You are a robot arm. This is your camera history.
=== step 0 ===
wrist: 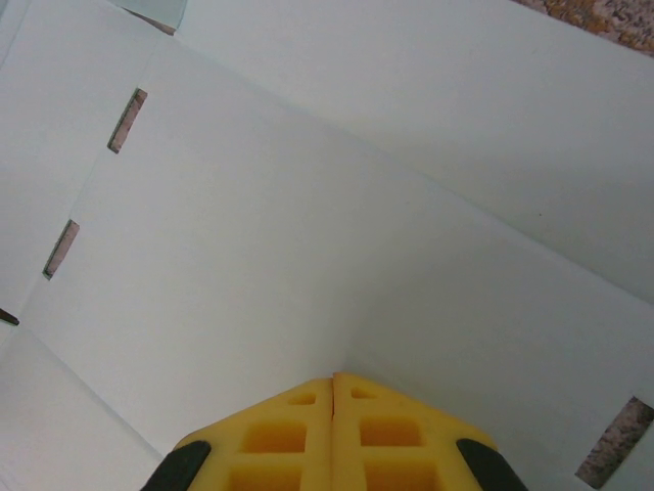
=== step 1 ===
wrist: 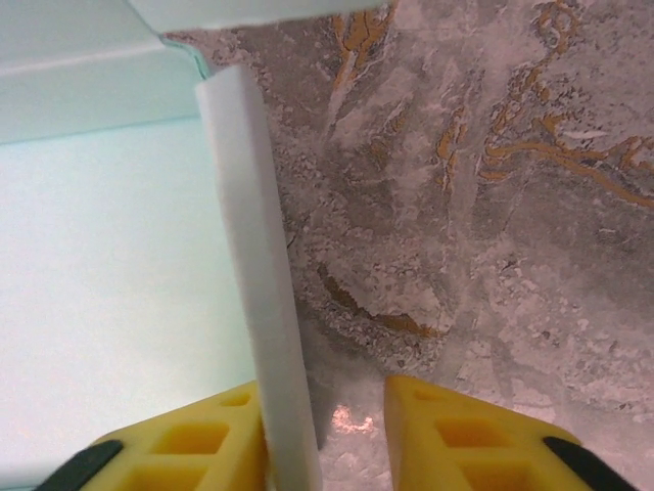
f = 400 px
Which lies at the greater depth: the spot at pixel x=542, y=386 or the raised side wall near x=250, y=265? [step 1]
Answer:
spot at pixel x=542, y=386
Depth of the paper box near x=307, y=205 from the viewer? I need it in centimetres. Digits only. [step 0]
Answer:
10.2
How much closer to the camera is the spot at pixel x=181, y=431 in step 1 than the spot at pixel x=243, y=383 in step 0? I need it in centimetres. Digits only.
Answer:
3.5
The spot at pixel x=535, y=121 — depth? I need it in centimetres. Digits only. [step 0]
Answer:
8.8
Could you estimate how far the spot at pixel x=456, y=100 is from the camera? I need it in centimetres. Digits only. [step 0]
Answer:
9.3
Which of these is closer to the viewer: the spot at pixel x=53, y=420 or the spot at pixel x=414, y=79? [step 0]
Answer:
spot at pixel x=414, y=79
